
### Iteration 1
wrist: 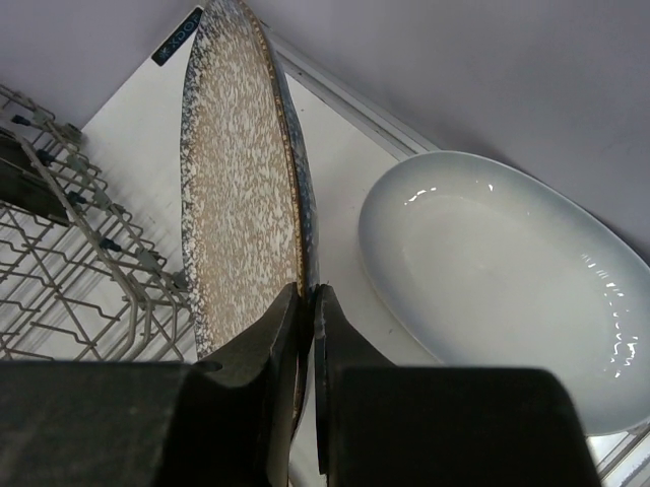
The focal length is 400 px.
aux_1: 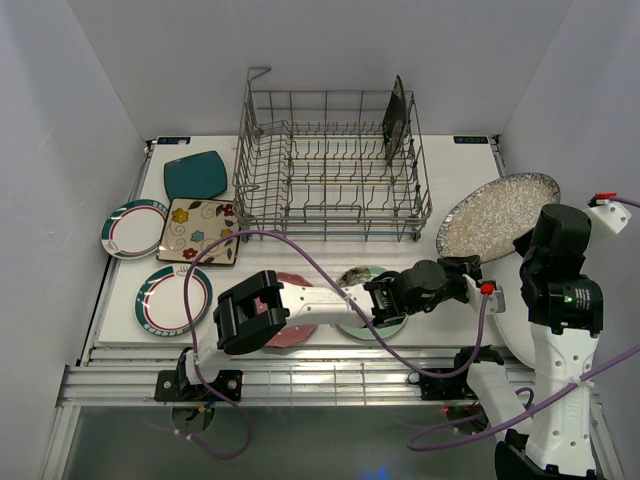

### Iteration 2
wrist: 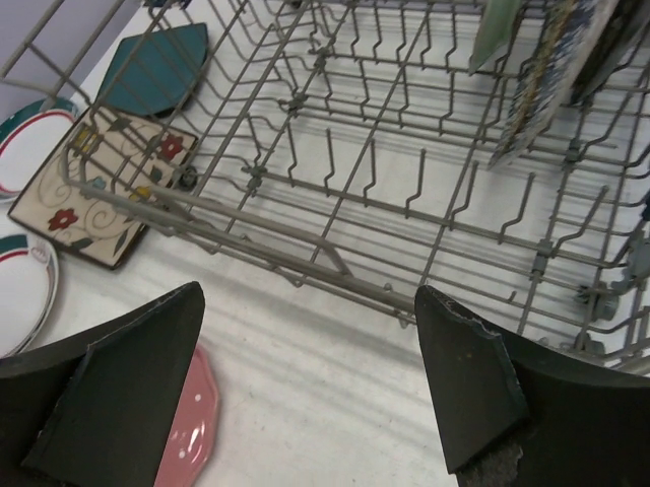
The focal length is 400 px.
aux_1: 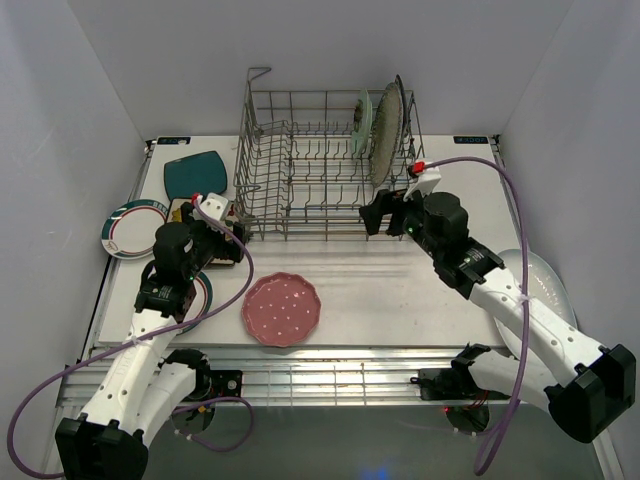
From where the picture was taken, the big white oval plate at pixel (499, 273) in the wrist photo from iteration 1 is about 405 mm away.
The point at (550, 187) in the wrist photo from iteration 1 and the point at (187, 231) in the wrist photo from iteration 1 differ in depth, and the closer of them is the point at (187, 231) in the wrist photo from iteration 1.
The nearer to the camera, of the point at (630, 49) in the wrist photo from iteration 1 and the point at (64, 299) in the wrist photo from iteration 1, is the point at (630, 49) in the wrist photo from iteration 1.
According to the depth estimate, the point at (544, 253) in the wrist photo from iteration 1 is 395 mm from the camera.
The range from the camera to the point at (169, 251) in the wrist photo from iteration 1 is 533 mm.
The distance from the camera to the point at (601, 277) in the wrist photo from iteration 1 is 374 mm.
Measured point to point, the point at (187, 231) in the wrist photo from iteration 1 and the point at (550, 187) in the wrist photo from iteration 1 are 341 mm apart.
